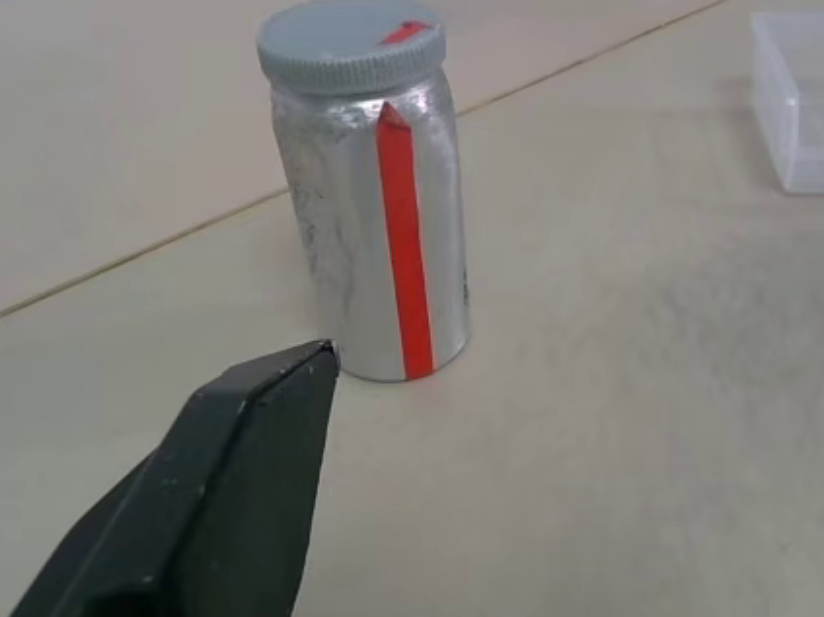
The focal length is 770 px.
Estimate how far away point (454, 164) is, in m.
0.23
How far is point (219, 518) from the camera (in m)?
0.07
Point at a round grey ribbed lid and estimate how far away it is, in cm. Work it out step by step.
Location: (332, 45)
Opposite edges: (258, 51), (444, 41)
Apparent size = sqrt((444 - 258)^2 + (51 - 41)^2) = 186 px
Real size ≈ 5.0 cm
Distance from the camera = focal length * real size / apparent size = 770 * 5.0 / 186 = 20.7 cm
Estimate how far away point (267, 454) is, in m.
0.08
